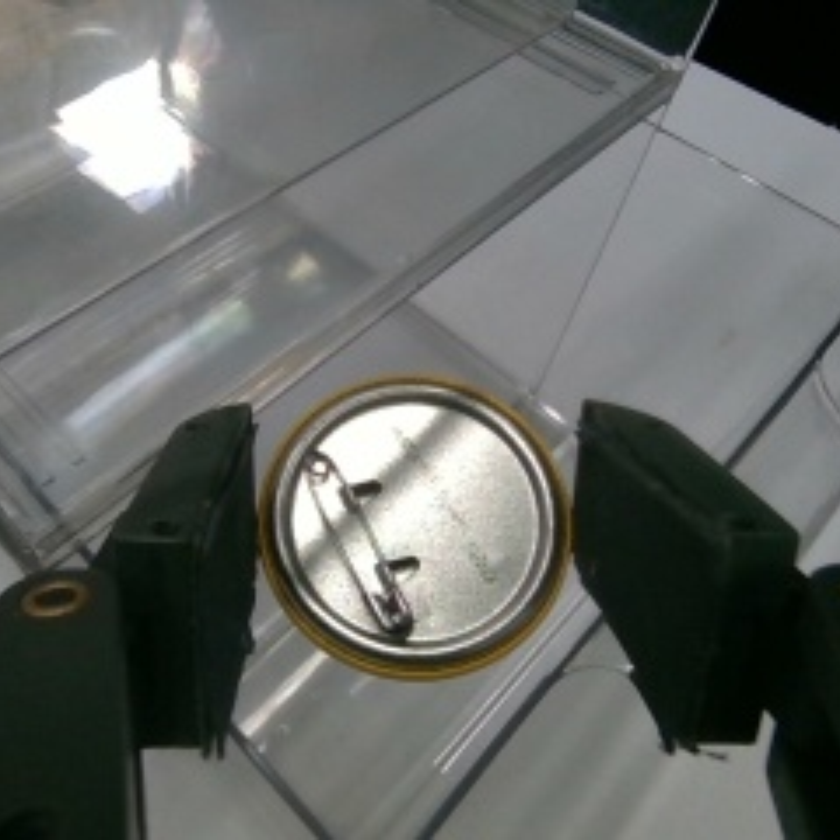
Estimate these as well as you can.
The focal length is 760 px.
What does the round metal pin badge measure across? Approximately 3.7 cm.
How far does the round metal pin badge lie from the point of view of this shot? Approximately 9.0 cm.
